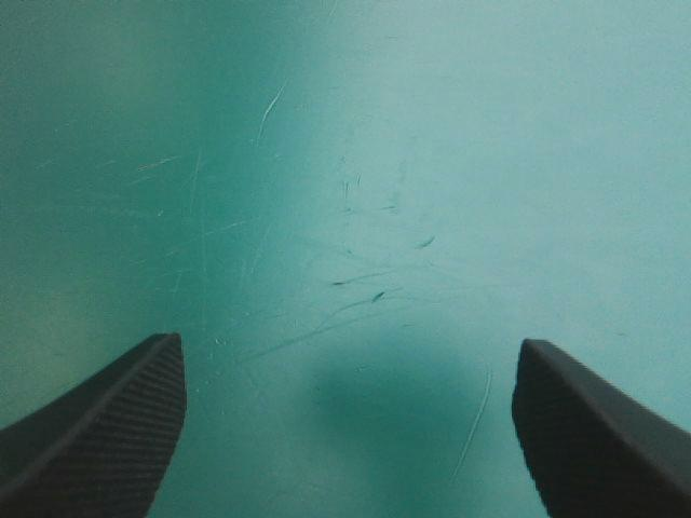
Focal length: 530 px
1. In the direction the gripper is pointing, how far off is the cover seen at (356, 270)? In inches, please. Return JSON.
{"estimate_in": 4.9}
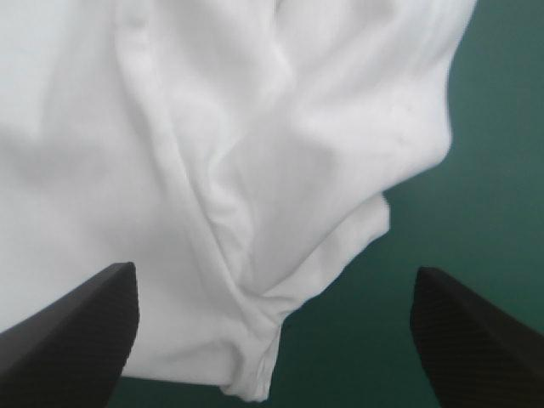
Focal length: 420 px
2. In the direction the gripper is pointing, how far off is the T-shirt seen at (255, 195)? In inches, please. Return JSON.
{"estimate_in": 2.8}
